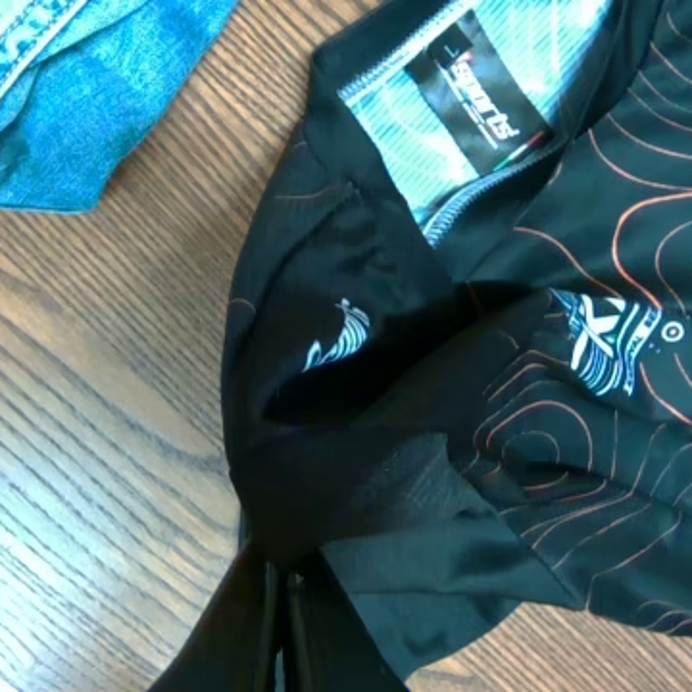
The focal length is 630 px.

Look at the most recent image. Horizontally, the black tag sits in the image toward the right.
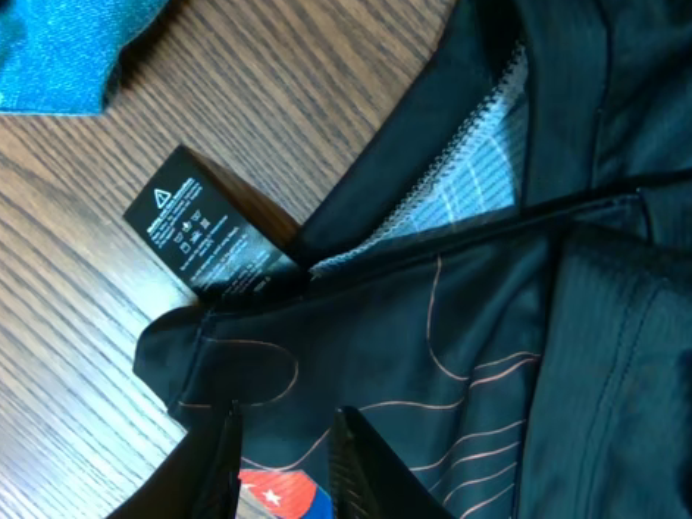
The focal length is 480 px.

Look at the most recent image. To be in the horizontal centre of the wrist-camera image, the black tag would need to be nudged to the right.
